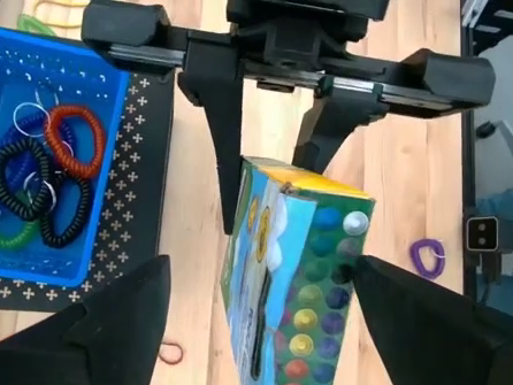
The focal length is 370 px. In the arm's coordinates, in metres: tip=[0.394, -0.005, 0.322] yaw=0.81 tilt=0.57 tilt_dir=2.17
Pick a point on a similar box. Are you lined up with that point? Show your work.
Similar box: pixel (303, 214)
Spot straight below the gripper: (267, 275)
Error right in the picture ~ 0.005 m
Error up in the picture ~ 0.015 m
Picture right, in the arm's axes = (cos(yaw), sin(yaw)) = (cos(0.81), sin(0.81)) = (0.689, 0.724)
Picture up, in the arm's axes = (-sin(yaw), cos(yaw)) = (-0.724, 0.689)
Move = error right * picture right + error up * picture up = 0.005 * (0.689, 0.724) + 0.015 * (-0.724, 0.689) = (-0.007, 0.014) m
Goal = tip + move = (0.394, -0.005) + (-0.007, 0.014) = (0.387, 0.009) m
Length of the move = sqrt((-0.007)**2 + 0.014**2) = 0.016 m
Lined up (within 0.02 m)? 0.016 < 0.02, so yes
